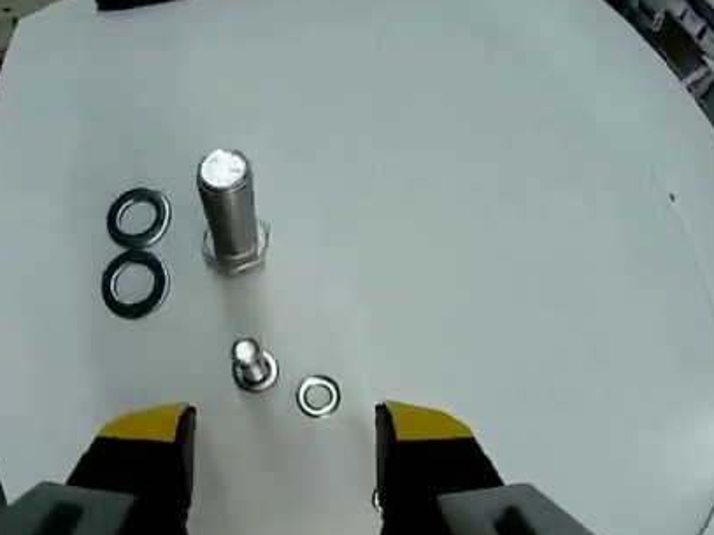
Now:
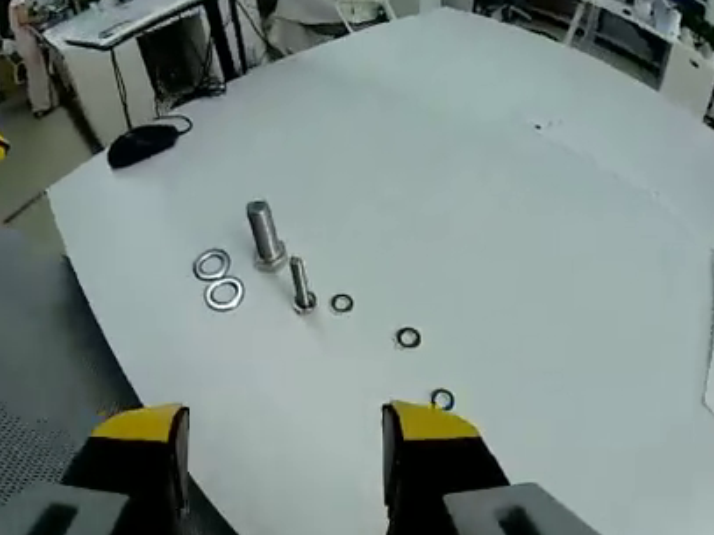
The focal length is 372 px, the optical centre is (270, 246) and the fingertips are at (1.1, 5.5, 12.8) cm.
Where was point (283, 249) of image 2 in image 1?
[263, 243]
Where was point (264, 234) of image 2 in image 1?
[228, 222]
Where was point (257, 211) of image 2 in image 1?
[224, 191]
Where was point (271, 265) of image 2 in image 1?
[228, 265]
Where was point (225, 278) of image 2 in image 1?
[150, 249]
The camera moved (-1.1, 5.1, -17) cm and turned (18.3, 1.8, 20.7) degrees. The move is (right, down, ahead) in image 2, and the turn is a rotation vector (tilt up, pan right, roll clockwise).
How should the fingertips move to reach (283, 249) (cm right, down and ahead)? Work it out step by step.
Same point in image 1: (263, 243)
Lens distortion: small
With the camera's turn undone = (263, 243) rotated by (-18.3, -1.8, -20.7) degrees = (272, 368)
Parallax in y = 368 − 249 = 119 px
Pixels from centre = 368 − 246 = 122 px
Depth = (focal length × move down − pixels from centre × move ahead) ÷ parallax = (372 × 5.1 − 122 × (-17)) ÷ 119 = (1897.2 − (-2074)) ÷ 119 = 3971.2 ÷ 119 = 33.4 cm
Right of the camera = (x − centre x) × depth ÷ focal length = (283 − 270) × 33.4 ÷ 372 = 1.2 cm
Down from the camera = (y − centre y) × depth ÷ focal length = (249 − 246) × 33.4 ÷ 372 = 0.3 cm
From the fingertips = (right, down, depth) − fingertips = (1.2, 0.3, 33.4) − (1.1, 5.5, 12.8) = (0.1, -5.2, 20.6) cm
Between the fingers? no
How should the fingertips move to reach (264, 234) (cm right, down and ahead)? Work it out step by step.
Same point in image 1: (228, 222)
Lens distortion: small
With the camera's turn undone = (228, 222) rotated by (-18.3, -1.8, -20.7) degrees = (230, 360)
Parallax in y = 360 − 234 = 126 px
Pixels from centre = 360 − 246 = 114 px
Depth = (focal length × move down − pixels from centre × move ahead) ÷ parallax = (372 × 5.1 − 114 × (-17)) ÷ 126 = (1897.2 − (-1938)) ÷ 126 = 3835.2 ÷ 126 = 30.4 cm
Right of the camera = (x − centre x) × depth ÷ focal length = (264 − 270) × 30.4 ÷ 372 = -0.5 cm
Down from the camera = (y − centre y) × depth ÷ focal length = (234 − 246) × 30.4 ÷ 372 = -1.0 cm
From the fingertips = (right, down, depth) − fingertips = (-0.5, -1.0, 30.4) − (1.1, 5.5, 12.8) = (-1.6, -6.5, 17.6) cm
Between the fingers? no
